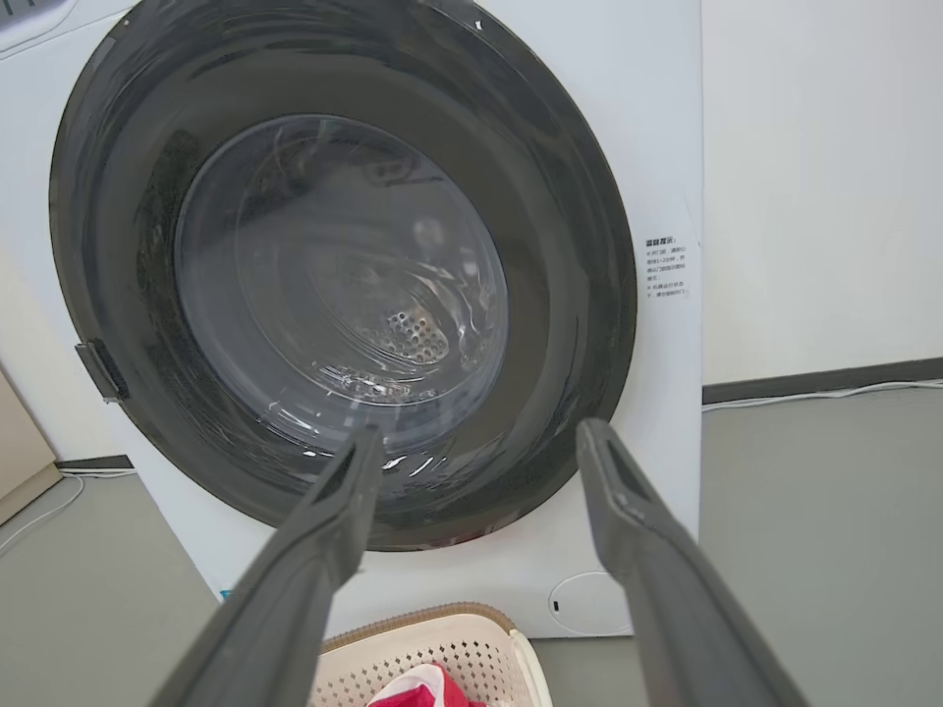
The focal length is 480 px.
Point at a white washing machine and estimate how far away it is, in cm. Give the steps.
Position in the image: (344, 199)
Opposite edges: (49, 318), (699, 318)
Apparent size = 699 - 49 = 650 px
Actual size ~ 58.3 cm
Distance = focal length * actual size / apparent size = 480 * 58.3 / 650 = 43.1 cm
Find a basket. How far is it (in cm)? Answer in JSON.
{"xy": [462, 636], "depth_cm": 48.1}
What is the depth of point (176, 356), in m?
0.435
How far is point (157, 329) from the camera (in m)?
0.423
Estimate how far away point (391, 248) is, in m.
0.416
